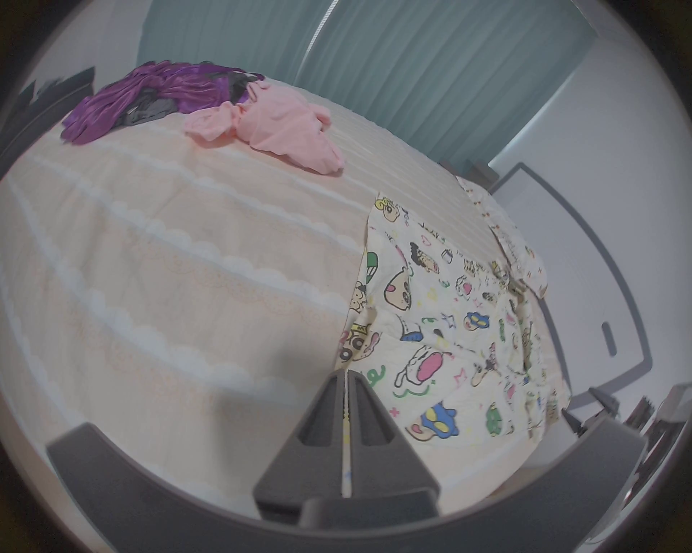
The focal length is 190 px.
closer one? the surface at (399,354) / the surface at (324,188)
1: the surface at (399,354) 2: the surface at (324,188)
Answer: 1: the surface at (399,354)
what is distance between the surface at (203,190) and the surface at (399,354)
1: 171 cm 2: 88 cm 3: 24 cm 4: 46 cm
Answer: 3: 24 cm
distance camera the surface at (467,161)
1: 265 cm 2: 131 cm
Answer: 2: 131 cm
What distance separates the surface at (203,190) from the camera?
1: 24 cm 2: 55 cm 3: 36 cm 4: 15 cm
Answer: 4: 15 cm
